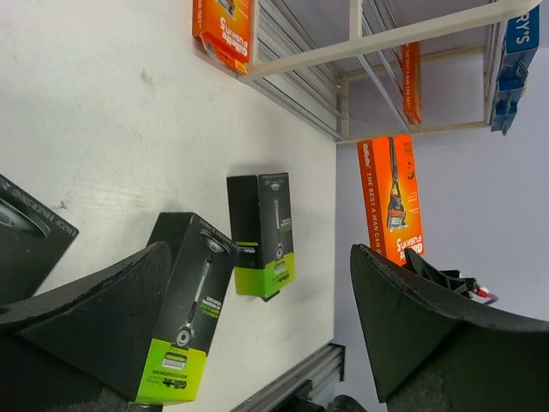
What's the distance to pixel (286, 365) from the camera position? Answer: 65.8 cm
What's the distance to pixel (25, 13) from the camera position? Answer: 27.7 cm
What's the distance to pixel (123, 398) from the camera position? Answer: 10.3 cm
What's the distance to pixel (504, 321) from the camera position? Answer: 6.5 cm
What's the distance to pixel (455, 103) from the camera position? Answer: 79.6 cm
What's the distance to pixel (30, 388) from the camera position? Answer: 6.5 cm
